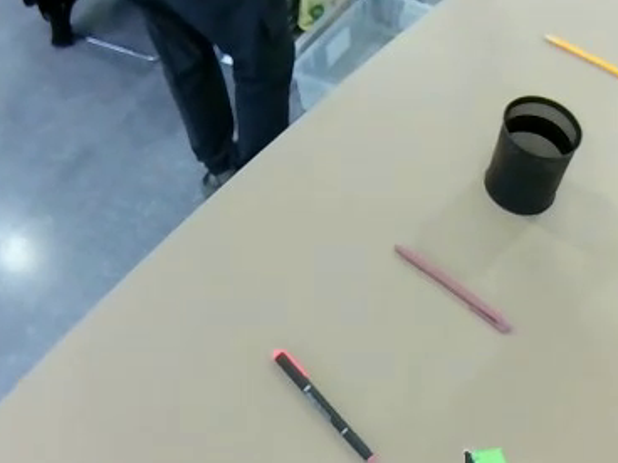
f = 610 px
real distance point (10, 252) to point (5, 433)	140.5cm
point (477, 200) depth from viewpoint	64.8cm
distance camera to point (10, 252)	177.5cm
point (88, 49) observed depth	224.9cm
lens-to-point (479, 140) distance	69.3cm
